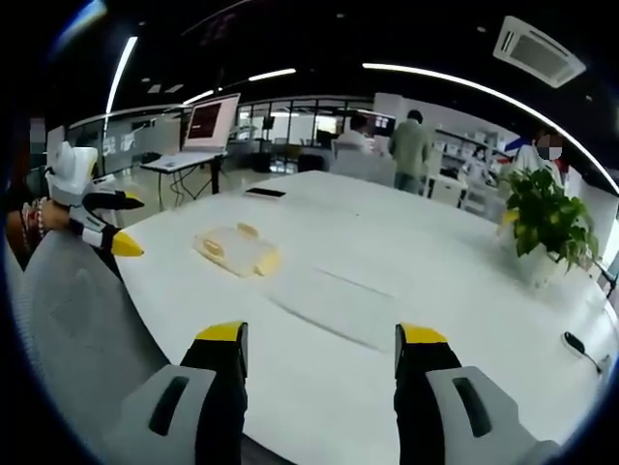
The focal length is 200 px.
> i need the depth for the surface at (401, 161)
a. 2.366 m
b. 1.392 m
a
> If I'm looking through this camera, how far away is the surface at (151, 261)?
a. 0.450 m
b. 0.309 m
c. 0.211 m
b
> How far back from the lens is the surface at (437, 116)?
a. 3.498 m
b. 14.170 m
c. 7.041 m
a
